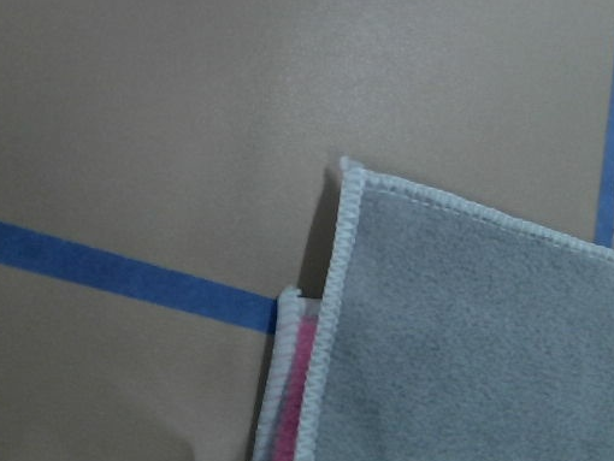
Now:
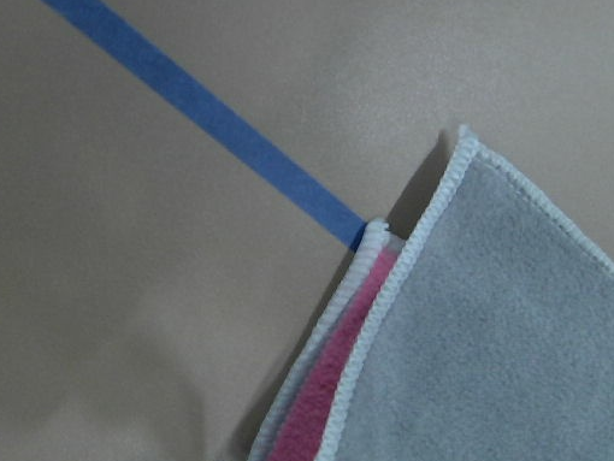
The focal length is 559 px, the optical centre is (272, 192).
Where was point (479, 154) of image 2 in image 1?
[369, 182]
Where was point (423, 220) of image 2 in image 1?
[331, 275]
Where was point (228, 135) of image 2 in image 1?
[88, 270]
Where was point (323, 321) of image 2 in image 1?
[263, 421]
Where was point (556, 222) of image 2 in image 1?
[478, 216]
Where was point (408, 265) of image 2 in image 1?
[331, 328]
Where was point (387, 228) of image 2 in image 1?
[299, 294]
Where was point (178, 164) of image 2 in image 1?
[42, 323]
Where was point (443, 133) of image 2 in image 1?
[327, 171]
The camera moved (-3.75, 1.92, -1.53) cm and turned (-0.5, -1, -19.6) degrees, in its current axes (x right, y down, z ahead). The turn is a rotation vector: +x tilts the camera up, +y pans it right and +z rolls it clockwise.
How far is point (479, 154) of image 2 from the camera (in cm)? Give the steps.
Match in image 1: (369, 182)
Lens distortion: small
Corrected for the turn = (369, 182) rotated by (0.5, 1, 19.6) degrees = (377, 212)
Parallax in x = 377 - 479 = -102 px
Pixels from centre = 377 - 272 = 105 px
Depth = (focal length × move right - pixels from centre × move ahead) / parallax = (559 × (-3.75) - 105 × (-1.53)) / (-102) = (-2096.25 - (-160.65)) / (-102) = -1935.6 / (-102) = 19.0 cm
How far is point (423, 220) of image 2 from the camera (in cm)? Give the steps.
Match in image 1: (331, 275)
Lens distortion: small
Corrected for the turn = (331, 275) rotated by (0.5, 1, 19.6) degrees = (310, 287)
Parallax in x = 310 - 423 = -113 px
Pixels from centre = 310 - 272 = 38 px
Depth = (focal length × move right - pixels from centre × move ahead) / parallax = (559 × (-3.75) - 38 × (-1.53)) / (-113) = (-2096.25 - (-58.14)) / (-113) = -2038.11 / (-113) = 18.0 cm
